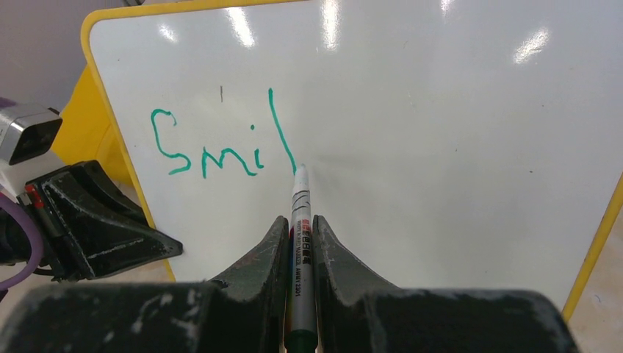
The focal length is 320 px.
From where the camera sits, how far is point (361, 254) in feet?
0.804

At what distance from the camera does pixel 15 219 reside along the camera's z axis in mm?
239

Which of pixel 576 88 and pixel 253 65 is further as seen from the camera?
pixel 253 65

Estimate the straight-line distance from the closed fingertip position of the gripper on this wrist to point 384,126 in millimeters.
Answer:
85

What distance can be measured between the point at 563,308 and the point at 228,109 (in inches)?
10.76

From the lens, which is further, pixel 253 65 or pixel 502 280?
pixel 502 280

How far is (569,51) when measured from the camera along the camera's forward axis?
0.504 ft

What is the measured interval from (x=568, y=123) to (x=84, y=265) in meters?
0.376

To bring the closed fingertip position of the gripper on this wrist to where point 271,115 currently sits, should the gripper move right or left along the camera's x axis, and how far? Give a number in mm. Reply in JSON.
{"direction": "left", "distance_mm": 23}

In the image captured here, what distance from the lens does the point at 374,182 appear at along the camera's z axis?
214mm

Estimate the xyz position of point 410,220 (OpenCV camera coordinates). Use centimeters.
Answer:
(6.8, 2.9, 22.0)

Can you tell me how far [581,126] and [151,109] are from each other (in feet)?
0.896

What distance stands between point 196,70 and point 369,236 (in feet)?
0.551

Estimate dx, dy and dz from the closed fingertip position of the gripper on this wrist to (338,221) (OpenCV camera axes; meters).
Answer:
(0.024, 0.012, 0.088)

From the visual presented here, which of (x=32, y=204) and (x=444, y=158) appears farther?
(x=32, y=204)

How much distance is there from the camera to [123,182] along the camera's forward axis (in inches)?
17.47

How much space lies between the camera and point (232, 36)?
0.195 m

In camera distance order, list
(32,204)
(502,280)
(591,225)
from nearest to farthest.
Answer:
1. (591,225)
2. (502,280)
3. (32,204)

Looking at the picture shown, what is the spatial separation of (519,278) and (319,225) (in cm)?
17.6

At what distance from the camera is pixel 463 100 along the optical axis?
0.177 metres

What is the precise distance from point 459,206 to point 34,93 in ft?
2.328

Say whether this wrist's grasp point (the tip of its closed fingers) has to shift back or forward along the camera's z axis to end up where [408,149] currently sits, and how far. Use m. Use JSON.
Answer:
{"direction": "forward", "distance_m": 0.049}

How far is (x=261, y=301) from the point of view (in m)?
0.054

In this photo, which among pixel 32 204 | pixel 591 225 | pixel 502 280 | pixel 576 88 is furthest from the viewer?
pixel 32 204

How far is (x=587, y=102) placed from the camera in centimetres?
16.1

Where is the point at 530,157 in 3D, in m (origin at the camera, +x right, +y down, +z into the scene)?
(0.126, -0.012, 0.181)

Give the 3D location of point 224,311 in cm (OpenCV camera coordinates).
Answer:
(-1.1, 1.7, 4.1)
